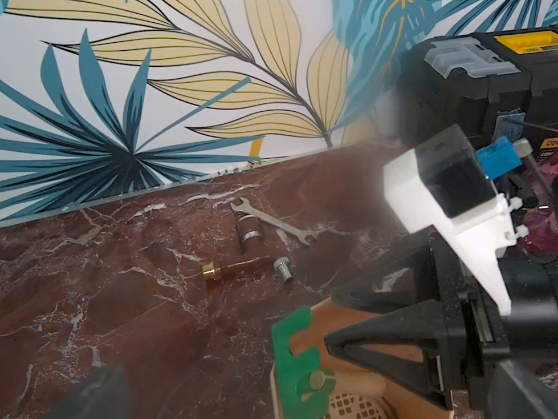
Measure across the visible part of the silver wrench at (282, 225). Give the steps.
Actual size ≈ 13.1 cm
Edges: (238, 203), (311, 240)
Size in pixels = √((311 - 238)² + (240 - 203)²) = 82 px
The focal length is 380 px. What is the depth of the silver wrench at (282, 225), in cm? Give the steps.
Depth = focal length × actual size / size in pixels = 380 × 13.1 / 82 = 60.7 cm
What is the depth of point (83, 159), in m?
0.604
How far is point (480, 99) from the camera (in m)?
0.535
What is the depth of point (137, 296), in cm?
48.7
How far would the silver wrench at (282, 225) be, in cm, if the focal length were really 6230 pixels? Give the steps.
Depth = focal length × actual size / size in pixels = 6230 × 13.1 / 82 = 995.3 cm
